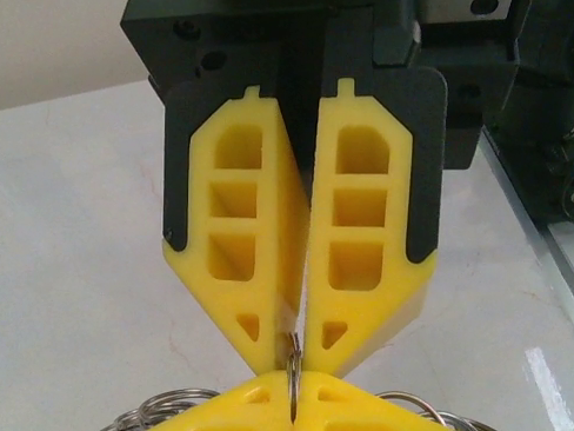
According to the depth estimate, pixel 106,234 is 429 mm from the camera.
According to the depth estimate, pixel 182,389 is 307 mm from the camera.
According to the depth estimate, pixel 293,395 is 79 mm from the camera.
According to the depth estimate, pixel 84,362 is 337 mm from the camera.
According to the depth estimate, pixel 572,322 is 289 mm from the camera.
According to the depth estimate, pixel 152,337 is 341 mm from the camera.
